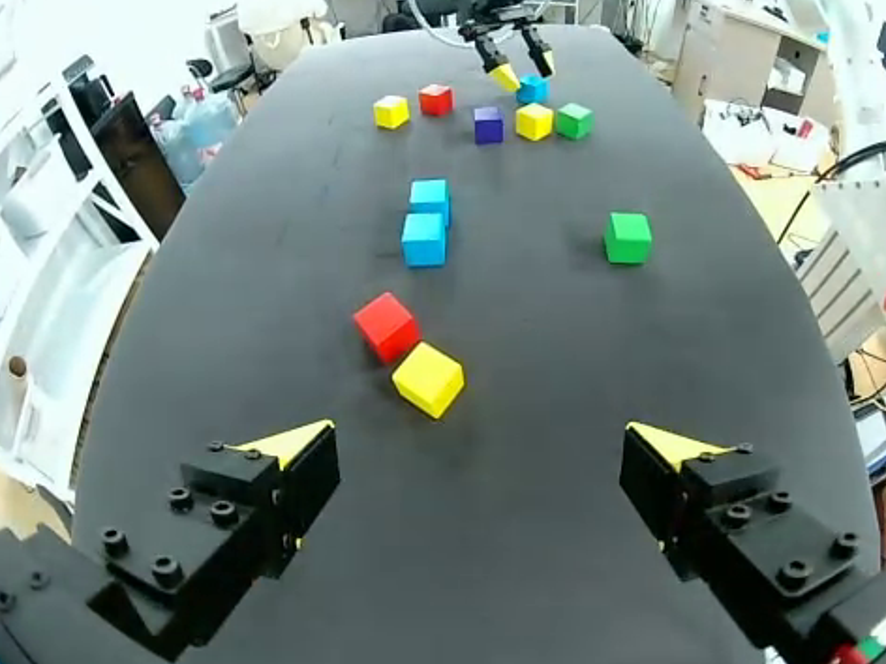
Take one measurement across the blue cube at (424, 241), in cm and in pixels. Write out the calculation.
Actual size ≈ 4.2 cm
Edge pixels: (424, 212), (424, 265)
Apparent size = 265 − 212 = 53 px
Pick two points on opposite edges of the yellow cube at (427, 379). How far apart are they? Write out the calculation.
Actual size ≈ 3.6 cm
Edge pixels: (411, 402), (446, 356)
Apparent size = √((446 − 411)² + (402 − 356)²) = 58 px
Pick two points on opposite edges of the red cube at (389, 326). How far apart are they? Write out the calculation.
Actual size ≈ 3.2 cm
Edge pixels: (367, 341), (408, 314)
Apparent size = √((408 − 367)² + (341 − 314)²) = 49 px
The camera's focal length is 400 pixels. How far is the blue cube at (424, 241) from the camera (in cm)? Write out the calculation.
Distance = focal length × actual size / apparent size = 400 × 4.2 / 53 = 31.7 cm
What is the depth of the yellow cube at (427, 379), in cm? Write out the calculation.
Distance = focal length × actual size / apparent size = 400 × 3.6 / 58 = 24.8 cm
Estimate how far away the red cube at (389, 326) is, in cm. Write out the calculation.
Distance = focal length × actual size / apparent size = 400 × 3.2 / 49 = 26.1 cm
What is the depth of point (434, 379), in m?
0.229
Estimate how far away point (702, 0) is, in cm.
139.1
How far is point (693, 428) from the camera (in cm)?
22.6
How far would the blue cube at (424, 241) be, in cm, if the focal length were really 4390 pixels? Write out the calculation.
Distance = focal length × actual size / apparent size = 4390 × 4.2 / 53 = 347.9 cm
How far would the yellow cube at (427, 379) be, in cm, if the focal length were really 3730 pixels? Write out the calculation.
Distance = focal length × actual size / apparent size = 3730 × 3.6 / 58 = 231.5 cm
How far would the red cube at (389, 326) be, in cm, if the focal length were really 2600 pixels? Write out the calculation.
Distance = focal length × actual size / apparent size = 2600 × 3.2 / 49 = 169.8 cm
